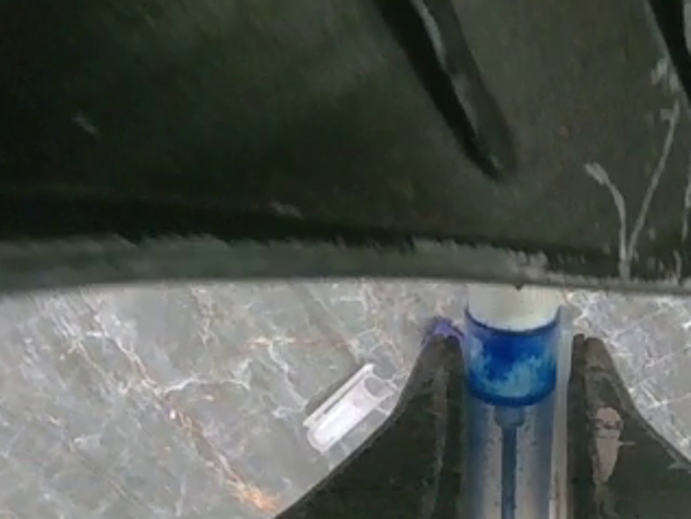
Query: Which of the spot at (x=454, y=450) and the spot at (x=310, y=33) is at the greater distance from the camera?
Result: The spot at (x=454, y=450).
Query: How far does the spot at (x=668, y=51) sit from the spot at (x=454, y=450)? Roughly is fine.
Result: 2 inches.
Query: The spot at (x=310, y=33) from the spot at (x=526, y=238), distance? Roughly is fine.
Result: 1 inch.
Query: If I'm looking through this camera, how far away is the spot at (x=386, y=44)? Roughly is fine.
Result: 3 inches.
Query: So how far away from us is the spot at (x=668, y=51) in this picture? Roughly is fine.
Result: 3 inches.
Query: Compute the depth of the spot at (x=508, y=99) in camera coordinates. Roughly is fine.
Result: 3 inches.
Query: Camera-to-spot at (x=526, y=238) range? Roughly is fine.
Result: 3 inches.
Query: Depth of the spot at (x=476, y=201) from the viewer? Roughly is fine.
Result: 3 inches.
